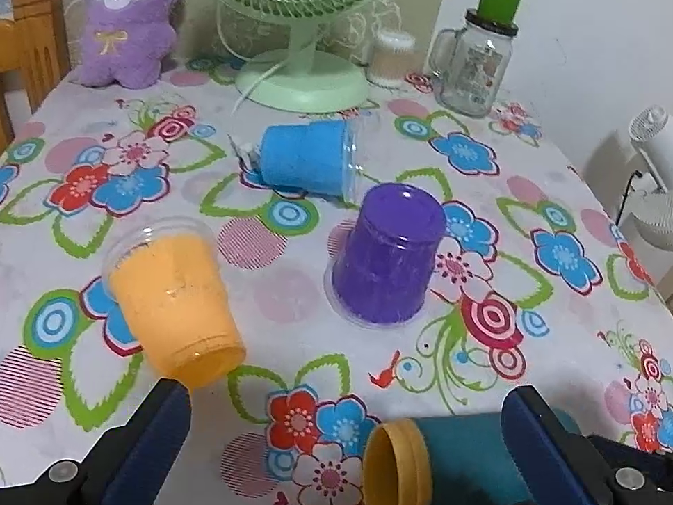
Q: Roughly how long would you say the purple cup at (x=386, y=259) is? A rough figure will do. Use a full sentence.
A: Lengthwise, the purple cup at (x=386, y=259) comes in at around 9 centimeters.
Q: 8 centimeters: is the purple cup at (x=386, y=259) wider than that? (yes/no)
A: no
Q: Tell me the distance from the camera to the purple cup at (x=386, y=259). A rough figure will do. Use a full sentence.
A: The distance from the camera to the purple cup at (x=386, y=259) comes out to 25 centimeters.
